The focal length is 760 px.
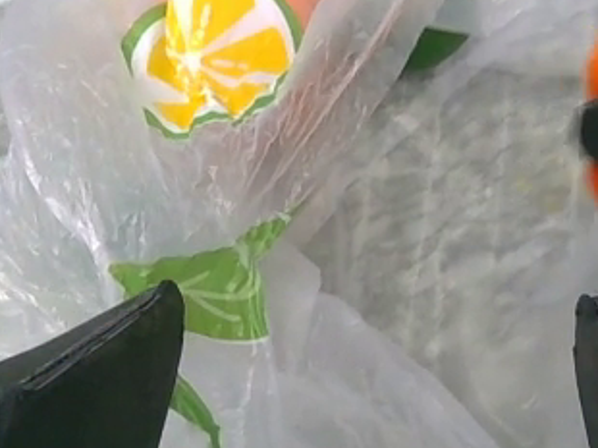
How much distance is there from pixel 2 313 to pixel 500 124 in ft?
0.768

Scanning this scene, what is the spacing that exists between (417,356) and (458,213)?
7.0 cm

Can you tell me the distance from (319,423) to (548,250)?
0.448 feet

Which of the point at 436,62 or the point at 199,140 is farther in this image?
the point at 436,62

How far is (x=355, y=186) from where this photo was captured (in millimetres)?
345

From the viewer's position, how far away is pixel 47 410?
0.101 m

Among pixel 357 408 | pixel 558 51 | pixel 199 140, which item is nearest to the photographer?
pixel 199 140

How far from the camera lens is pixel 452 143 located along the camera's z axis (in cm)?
35.7

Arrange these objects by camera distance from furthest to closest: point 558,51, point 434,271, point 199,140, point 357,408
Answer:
point 558,51 > point 434,271 > point 357,408 > point 199,140

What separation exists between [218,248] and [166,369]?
0.091 ft

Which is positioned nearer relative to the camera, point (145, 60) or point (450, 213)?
point (145, 60)

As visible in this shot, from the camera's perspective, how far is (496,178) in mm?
356

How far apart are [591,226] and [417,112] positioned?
102 millimetres

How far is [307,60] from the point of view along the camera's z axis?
0.581ft

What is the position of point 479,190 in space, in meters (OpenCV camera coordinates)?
(0.086, -0.016, 0.353)

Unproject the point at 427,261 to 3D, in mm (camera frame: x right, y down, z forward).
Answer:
(59, 17, 342)

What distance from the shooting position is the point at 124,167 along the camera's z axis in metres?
0.170

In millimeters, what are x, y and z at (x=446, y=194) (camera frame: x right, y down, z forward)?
(70, -14, 350)

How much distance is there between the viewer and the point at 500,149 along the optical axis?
360 millimetres

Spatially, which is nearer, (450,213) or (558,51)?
(450,213)

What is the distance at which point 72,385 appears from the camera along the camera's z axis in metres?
0.108

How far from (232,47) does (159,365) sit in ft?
0.250

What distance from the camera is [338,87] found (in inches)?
7.04
